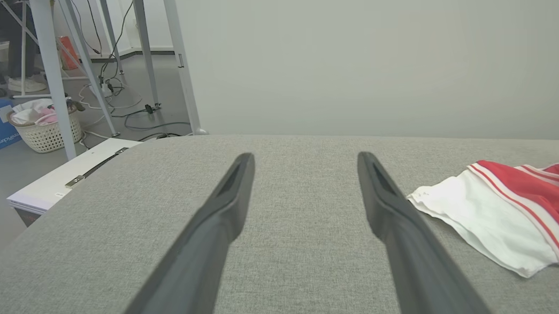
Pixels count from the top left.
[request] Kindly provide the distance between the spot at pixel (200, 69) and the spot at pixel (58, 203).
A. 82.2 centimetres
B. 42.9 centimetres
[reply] B.
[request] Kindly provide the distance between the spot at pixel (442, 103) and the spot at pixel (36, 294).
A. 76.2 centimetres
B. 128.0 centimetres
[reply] A.
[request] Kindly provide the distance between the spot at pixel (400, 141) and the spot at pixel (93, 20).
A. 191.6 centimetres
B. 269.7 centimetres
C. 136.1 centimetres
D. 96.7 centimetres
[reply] B.
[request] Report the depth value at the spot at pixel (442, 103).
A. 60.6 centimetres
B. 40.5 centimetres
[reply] A.
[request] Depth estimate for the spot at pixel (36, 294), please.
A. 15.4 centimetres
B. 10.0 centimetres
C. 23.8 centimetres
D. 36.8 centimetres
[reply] C.
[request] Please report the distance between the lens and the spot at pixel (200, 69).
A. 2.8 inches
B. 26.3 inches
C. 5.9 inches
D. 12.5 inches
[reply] B.
